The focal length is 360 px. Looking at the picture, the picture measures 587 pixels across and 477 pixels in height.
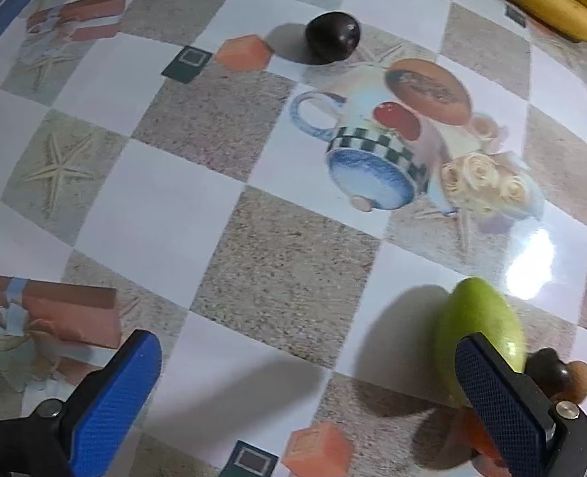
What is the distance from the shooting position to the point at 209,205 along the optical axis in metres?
0.16

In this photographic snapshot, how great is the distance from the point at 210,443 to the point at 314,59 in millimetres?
199

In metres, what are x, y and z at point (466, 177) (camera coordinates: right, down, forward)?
(0.089, -0.031, 0.166)

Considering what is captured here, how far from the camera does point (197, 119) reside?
166 mm

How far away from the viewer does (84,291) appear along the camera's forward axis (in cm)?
14.5

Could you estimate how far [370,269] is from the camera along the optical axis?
15.5cm

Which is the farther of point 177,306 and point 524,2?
point 524,2

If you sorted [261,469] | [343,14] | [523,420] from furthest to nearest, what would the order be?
[343,14]
[261,469]
[523,420]

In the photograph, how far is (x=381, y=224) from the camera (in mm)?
160

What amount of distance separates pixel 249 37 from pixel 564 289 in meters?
0.23

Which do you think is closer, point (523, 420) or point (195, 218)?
point (523, 420)

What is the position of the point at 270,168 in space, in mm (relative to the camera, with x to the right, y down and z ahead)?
(-11, -32, 162)

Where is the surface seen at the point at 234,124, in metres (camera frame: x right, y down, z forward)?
(-0.029, -0.056, 0.166)

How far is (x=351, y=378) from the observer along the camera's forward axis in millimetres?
145

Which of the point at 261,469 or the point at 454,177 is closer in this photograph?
the point at 261,469

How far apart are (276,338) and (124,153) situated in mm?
116

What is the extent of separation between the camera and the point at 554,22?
7.53 inches

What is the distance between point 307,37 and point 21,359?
0.23 meters

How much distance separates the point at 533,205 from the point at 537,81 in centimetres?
9.6

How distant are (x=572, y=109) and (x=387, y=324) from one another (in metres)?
0.20

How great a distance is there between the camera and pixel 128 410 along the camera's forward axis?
8.3 cm

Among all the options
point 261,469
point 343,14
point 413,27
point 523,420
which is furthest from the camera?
point 413,27

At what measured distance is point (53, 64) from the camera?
171mm
